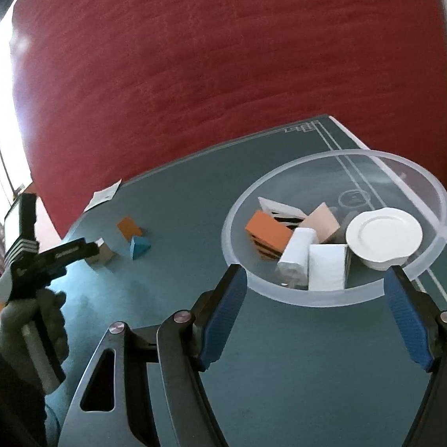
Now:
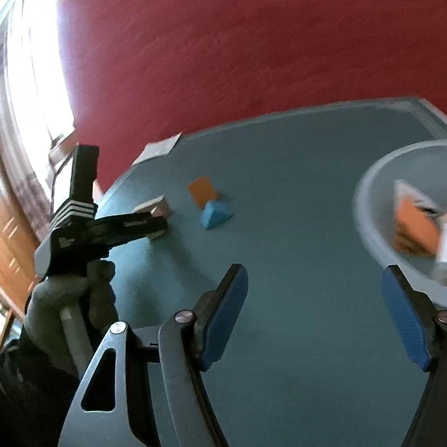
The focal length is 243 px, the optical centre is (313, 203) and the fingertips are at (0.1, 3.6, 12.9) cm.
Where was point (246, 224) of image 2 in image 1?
[162, 252]
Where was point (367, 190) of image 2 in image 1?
[236, 209]
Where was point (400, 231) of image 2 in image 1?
[257, 242]
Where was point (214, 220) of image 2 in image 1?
[136, 252]
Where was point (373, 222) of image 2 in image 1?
[235, 236]
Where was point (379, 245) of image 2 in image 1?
[231, 254]
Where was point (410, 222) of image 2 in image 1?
[259, 232]
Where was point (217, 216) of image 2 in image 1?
[138, 248]
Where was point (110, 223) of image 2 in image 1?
[48, 255]
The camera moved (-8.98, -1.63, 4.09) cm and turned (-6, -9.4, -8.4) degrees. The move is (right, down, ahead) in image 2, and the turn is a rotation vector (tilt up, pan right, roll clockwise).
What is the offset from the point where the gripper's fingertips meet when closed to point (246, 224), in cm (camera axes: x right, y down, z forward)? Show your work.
Same point in image 1: (162, 252)
Lens distortion: too large to triangulate
Depth ~ 26.5 cm
Right of the camera ~ -7.6 cm
Down from the camera ~ 2.4 cm
From the fingertips = (right, down, depth) - fingertips = (-7.6, 2.4, 26.5) - (0.1, 3.6, 12.9) = (-7.7, -1.2, 13.6) cm
Between the fingers? no
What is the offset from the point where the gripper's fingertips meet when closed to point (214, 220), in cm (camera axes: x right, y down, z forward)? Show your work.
Same point in image 1: (136, 252)
Lens distortion: too large to triangulate
Depth ~ 27.0 cm
Right of the camera ~ -11.8 cm
Down from the camera ~ 2.0 cm
From the fingertips = (right, down, depth) - fingertips = (-11.8, 2.0, 27.0) - (0.1, 3.6, 12.9) = (-11.9, -1.6, 14.1) cm
Between the fingers? no
